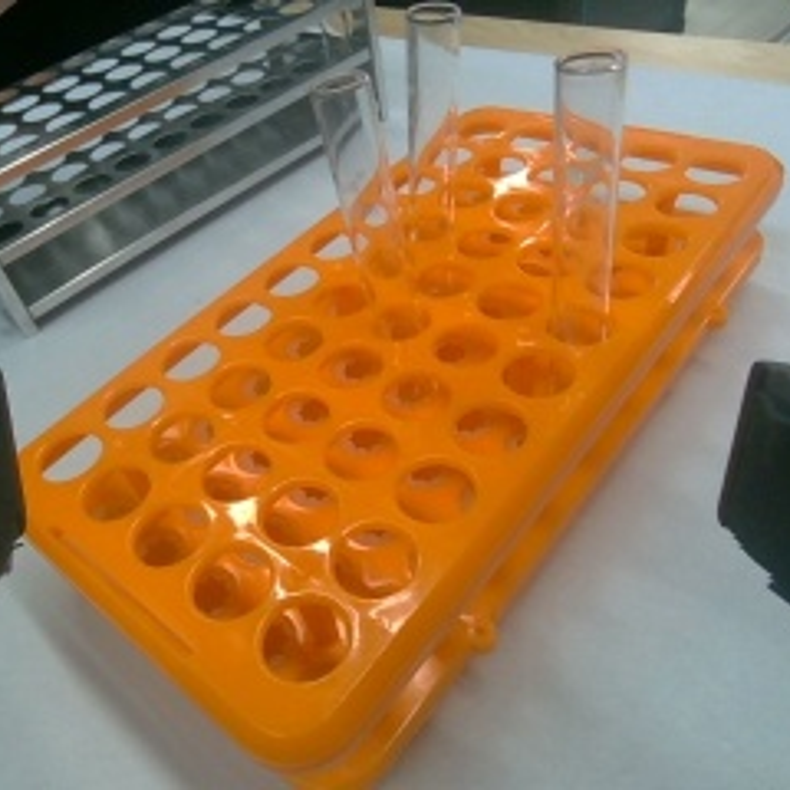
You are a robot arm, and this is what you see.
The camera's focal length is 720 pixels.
Query: Looking at the picture, what's the actual width of the test tube at (587, 70) in centimetres? Leave out the unit.
Result: 1.3
Query: What is the true length of the test tube at (587, 70), not its size in pixels in centimetres? Leave out the unit.
Result: 7.0
